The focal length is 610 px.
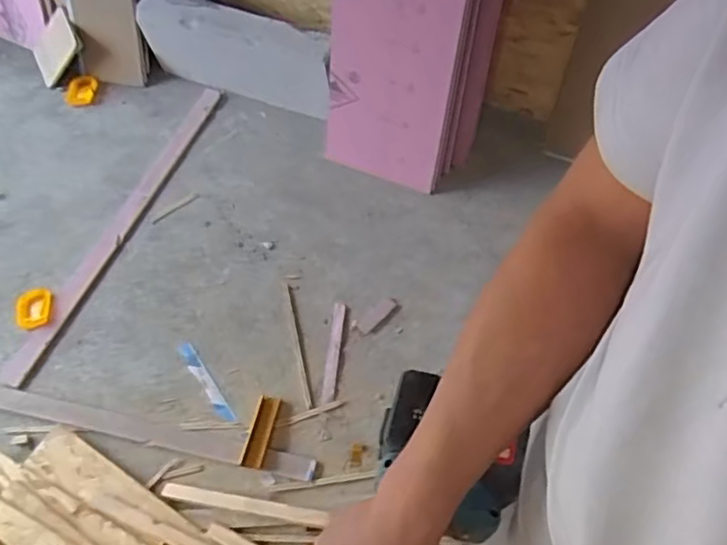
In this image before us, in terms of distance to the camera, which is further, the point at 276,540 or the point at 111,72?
the point at 111,72

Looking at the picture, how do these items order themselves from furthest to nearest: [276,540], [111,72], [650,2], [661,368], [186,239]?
[111,72] → [186,239] → [650,2] → [276,540] → [661,368]

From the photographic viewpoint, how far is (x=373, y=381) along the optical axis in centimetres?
142.4

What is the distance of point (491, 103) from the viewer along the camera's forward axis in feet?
5.315

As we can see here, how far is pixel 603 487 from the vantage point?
275mm

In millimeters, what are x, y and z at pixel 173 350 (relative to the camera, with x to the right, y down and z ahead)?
(-462, 191, 1512)

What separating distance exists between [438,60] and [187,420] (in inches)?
40.03

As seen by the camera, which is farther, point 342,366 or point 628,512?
point 342,366

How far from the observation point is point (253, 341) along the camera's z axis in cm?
150.8

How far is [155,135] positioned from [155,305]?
56.5 cm

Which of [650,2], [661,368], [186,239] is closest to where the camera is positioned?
[661,368]

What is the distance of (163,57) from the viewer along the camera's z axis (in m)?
1.866

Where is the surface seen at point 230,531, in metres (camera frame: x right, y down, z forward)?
(-0.275, 0.537, 1.279)

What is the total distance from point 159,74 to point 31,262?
0.693m

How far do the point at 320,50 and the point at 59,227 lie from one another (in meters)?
0.873

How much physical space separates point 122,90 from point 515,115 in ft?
3.949

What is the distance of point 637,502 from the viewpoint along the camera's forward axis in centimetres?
26.1

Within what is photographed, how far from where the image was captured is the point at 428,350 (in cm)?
144.4

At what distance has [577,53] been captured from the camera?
1468 mm

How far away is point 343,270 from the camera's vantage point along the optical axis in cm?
157.8

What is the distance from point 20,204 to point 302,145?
32.30 inches

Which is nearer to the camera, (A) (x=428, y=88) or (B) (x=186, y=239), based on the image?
(A) (x=428, y=88)

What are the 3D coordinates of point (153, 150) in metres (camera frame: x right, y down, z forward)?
(-0.615, -0.357, 1.819)
